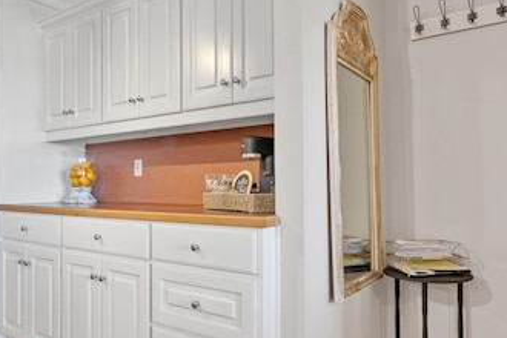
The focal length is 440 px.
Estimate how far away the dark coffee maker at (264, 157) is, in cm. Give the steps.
Opposite edges: (258, 136), (259, 192)
Physical size ≈ 26.9 cm
Size in the image = sqrt((259 - 258)^2 + (192 - 136)^2) = 56 px
Distance = focal length * physical size / size in the image = 440 * 26.9 / 56 = 211.4 cm
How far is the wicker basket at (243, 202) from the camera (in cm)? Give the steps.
Opposite edges: (202, 201), (275, 203)
Physical size ≈ 31.5 cm
Size in the image = sqrt((275 - 202)^2 + (203 - 201)^2) = 73 px
Distance = focal length * physical size / size in the image = 440 * 31.5 / 73 = 189.9 cm
